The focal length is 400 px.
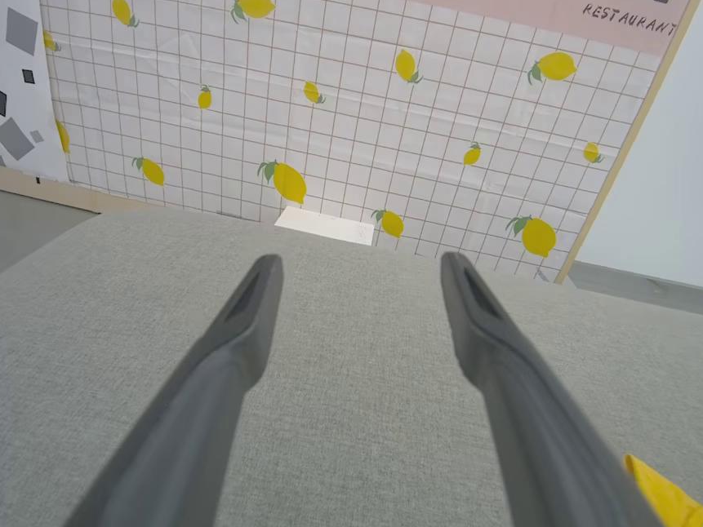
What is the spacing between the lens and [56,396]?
0.730 feet

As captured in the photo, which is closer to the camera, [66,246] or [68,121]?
[66,246]

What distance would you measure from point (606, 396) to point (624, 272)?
1.055 m

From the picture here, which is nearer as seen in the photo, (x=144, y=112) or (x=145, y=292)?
(x=145, y=292)

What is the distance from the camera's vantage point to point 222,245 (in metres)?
0.382

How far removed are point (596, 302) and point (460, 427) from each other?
0.267 meters

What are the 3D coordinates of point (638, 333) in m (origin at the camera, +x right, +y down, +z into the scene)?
(0.268, 0.065, 0.372)

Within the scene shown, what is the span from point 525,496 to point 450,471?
17.9 centimetres

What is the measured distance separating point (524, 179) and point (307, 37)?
21.17 inches

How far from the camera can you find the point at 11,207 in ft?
3.334

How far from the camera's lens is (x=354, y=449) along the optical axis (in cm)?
22.2

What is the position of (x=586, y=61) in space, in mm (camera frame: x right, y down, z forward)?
(444, -381, 720)

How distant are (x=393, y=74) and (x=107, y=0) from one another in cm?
59.7

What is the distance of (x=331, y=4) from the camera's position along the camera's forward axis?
711mm

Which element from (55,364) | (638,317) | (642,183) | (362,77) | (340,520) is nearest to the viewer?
(340,520)

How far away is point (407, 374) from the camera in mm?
273

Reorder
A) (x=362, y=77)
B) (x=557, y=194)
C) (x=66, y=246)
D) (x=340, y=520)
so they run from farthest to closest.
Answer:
(x=557, y=194) → (x=362, y=77) → (x=66, y=246) → (x=340, y=520)

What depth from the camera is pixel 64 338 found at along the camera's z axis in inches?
10.13

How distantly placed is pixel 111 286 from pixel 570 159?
0.856 m

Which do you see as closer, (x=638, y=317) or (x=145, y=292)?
(x=145, y=292)

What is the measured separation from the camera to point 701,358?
352 mm

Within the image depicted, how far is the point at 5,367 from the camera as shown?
234 mm

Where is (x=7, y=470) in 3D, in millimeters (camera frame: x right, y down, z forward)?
(-165, 100, 186)
